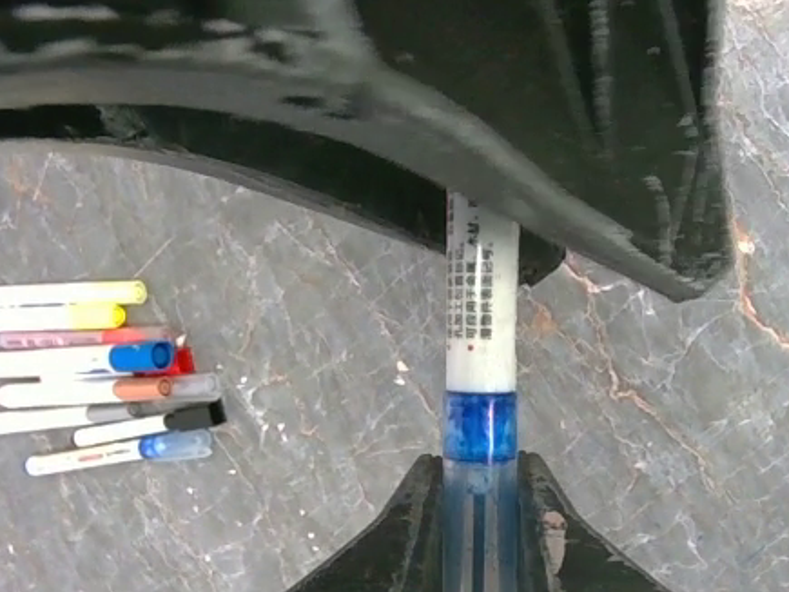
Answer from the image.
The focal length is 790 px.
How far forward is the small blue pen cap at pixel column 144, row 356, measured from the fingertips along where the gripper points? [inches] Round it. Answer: Approximately 7 inches
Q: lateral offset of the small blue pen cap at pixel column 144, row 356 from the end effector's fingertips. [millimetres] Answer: 172 millimetres to the left
